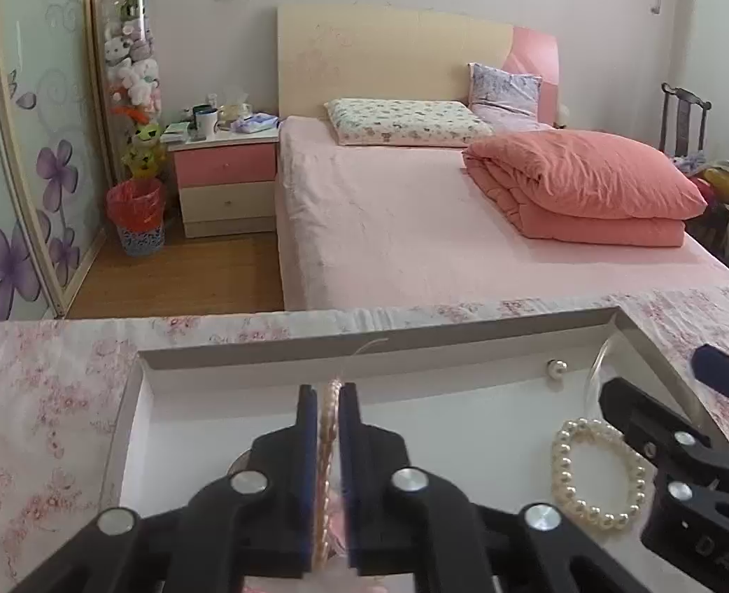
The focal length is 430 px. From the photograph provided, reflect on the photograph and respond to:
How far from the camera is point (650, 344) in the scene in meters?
0.251

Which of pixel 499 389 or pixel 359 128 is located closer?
pixel 499 389

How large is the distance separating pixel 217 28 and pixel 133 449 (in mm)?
2017

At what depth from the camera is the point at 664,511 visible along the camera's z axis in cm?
8.2

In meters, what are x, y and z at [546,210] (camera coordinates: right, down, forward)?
(0.481, -0.223, 1.046)

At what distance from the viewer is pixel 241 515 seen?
2.57 inches

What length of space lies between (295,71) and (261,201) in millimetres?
634

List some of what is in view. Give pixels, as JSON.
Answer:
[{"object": "pink bead strand", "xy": [327, 418]}]

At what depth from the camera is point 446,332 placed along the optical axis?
0.253m

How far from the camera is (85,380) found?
231mm

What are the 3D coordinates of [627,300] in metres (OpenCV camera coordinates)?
(0.248, 0.004, 0.349)

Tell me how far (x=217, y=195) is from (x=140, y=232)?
1.223 ft

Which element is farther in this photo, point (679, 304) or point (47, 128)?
point (47, 128)

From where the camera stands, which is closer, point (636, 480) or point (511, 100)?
point (636, 480)

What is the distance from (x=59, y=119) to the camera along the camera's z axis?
126.0 cm

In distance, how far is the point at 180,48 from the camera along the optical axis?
1.625 m

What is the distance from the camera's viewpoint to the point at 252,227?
1.850 metres

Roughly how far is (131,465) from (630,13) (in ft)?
10.110
